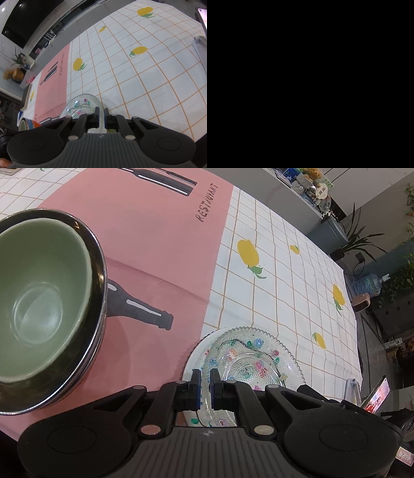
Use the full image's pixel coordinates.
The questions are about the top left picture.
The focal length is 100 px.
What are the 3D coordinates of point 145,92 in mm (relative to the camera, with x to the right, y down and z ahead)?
(82, 10, 173)

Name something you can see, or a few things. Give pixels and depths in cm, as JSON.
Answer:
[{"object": "cloth", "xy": [142, 77], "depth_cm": 18.8}, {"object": "mat", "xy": [53, 88], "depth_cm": 37.6}]

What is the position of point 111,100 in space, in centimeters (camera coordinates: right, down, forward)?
(2.0, 2.9, 20.7)

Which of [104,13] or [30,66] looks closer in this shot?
[104,13]

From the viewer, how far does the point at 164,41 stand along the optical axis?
0.186m

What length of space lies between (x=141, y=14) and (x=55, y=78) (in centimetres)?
45.4

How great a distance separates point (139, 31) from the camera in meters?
0.245

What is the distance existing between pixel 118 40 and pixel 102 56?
0.073m

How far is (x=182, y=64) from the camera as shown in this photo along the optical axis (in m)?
0.144

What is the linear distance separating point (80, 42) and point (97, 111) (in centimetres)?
39.5

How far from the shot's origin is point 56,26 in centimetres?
130.0

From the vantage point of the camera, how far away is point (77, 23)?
1174mm

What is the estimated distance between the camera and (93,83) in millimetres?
257

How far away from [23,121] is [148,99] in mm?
358

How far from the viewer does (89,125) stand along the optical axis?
3.68 inches

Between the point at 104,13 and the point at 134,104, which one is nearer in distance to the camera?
the point at 134,104

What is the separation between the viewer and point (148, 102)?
0.531 ft

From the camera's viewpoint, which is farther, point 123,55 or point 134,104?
point 123,55
